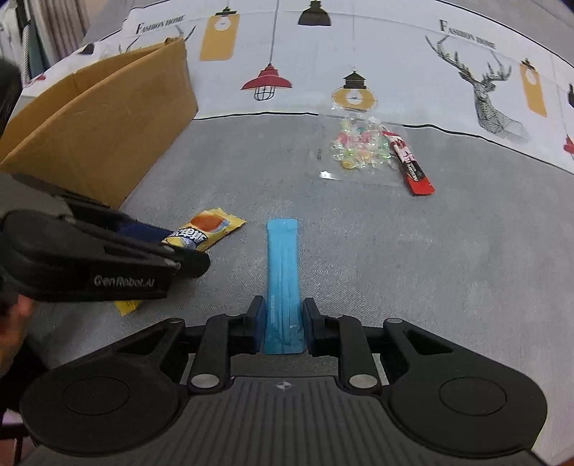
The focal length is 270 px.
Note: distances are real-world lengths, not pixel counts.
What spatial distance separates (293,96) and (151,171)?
221mm

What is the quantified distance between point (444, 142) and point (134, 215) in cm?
36.8

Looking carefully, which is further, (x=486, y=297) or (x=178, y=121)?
(x=178, y=121)

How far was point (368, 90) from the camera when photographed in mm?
331

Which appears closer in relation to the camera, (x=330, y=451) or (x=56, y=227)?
(x=330, y=451)

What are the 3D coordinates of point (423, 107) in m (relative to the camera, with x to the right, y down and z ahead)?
(0.198, -0.197, 0.317)

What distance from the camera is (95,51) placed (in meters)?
0.38

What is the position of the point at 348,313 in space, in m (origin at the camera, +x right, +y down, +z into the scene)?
(0.039, 0.045, 0.164)

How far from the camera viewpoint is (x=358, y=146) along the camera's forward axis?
27.1 cm

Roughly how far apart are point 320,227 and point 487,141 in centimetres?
30.7

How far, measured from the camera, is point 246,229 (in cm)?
21.3

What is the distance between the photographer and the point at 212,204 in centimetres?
23.3

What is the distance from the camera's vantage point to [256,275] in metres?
0.19

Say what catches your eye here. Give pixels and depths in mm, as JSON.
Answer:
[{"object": "blue stick packet", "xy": [282, 265], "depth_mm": 181}, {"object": "red stick packet", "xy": [409, 163], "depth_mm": 248}, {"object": "open cardboard box", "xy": [104, 118], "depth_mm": 192}]

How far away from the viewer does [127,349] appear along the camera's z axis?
6.6 centimetres

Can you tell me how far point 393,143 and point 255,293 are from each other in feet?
0.72

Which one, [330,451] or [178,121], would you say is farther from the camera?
[178,121]

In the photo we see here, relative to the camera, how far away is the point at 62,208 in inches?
4.64
